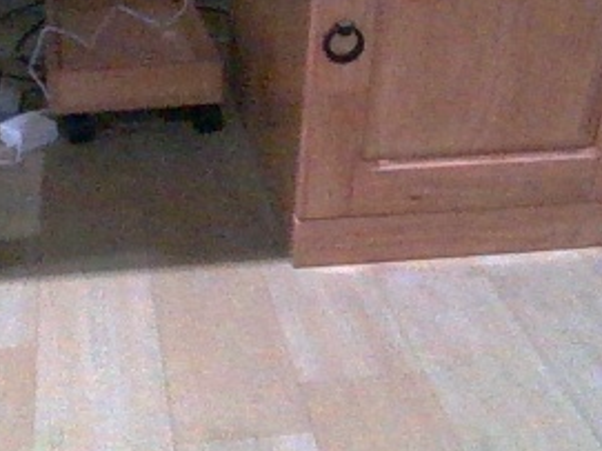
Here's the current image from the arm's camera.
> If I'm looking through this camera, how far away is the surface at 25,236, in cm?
I'd say 106.5 centimeters.
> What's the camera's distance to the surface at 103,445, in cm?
Close to 80.0 centimeters.
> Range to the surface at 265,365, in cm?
90.6 centimeters.
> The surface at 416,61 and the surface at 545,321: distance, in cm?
Best guess: 31.1 centimeters.
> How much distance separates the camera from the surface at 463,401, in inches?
The surface at 463,401 sits about 34.8 inches away.
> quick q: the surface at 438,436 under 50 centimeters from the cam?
No
